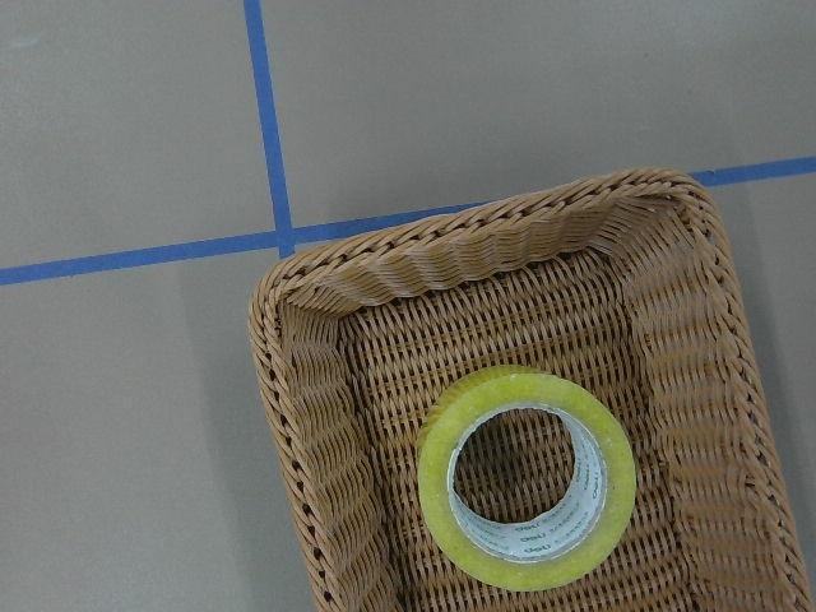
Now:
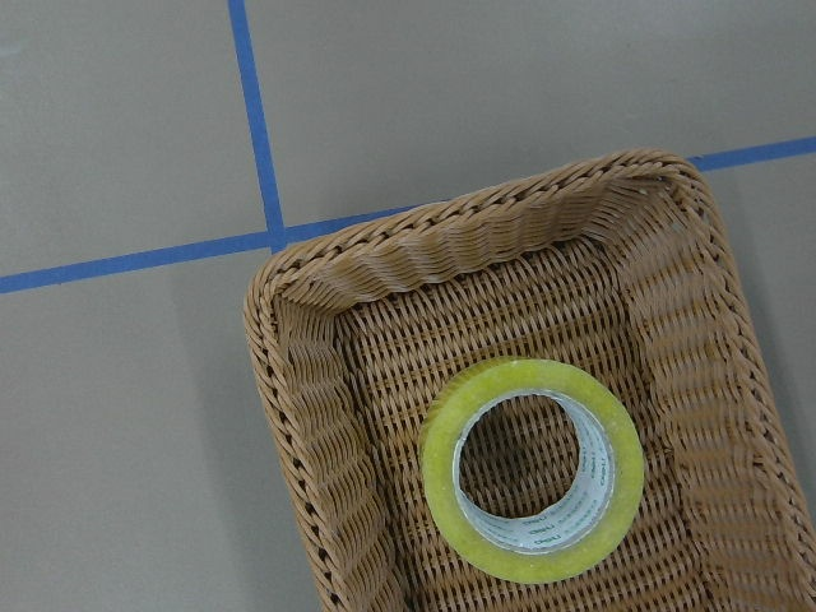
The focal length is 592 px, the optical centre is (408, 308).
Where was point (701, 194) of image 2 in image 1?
[709, 216]
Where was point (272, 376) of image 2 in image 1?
[274, 380]
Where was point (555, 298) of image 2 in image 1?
[558, 310]
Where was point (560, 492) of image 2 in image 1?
[553, 500]
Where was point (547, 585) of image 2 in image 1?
[537, 592]
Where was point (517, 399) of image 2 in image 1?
[514, 411]
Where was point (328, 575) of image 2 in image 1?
[322, 574]
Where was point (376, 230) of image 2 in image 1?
[382, 240]
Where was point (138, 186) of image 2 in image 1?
[149, 182]
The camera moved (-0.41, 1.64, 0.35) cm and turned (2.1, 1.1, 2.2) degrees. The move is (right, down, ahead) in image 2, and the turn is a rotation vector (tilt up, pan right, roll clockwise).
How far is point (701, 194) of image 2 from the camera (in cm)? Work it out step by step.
In image 1: (709, 216)
Lens distortion: small
Corrected for the turn = (709, 216) rotated by (-2.1, -1.1, -2.2) degrees = (690, 228)
Parallax in y = 228 - 194 = 34 px
Pixels from centre = 228 - 308 = -80 px
Depth = (focal length * move down - pixels from centre * move ahead) / parallax = (592 * 1.64 - (-80) * 0.35) / 34 = (970.88 - (-28)) / 34 = 998.88 / 34 = 29.4 cm
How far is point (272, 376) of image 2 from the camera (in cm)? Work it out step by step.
In image 1: (274, 380)
Lens distortion: small
Corrected for the turn = (274, 380) rotated by (-2.1, -1.1, -2.2) degrees = (265, 408)
Parallax in y = 408 - 376 = 32 px
Pixels from centre = 408 - 308 = 100 px
Depth = (focal length * move down - pixels from centre * move ahead) / parallax = (592 * 1.64 - 100 * 0.35) / 32 = (970.88 - 35) / 32 = 935.88 / 32 = 29.2 cm
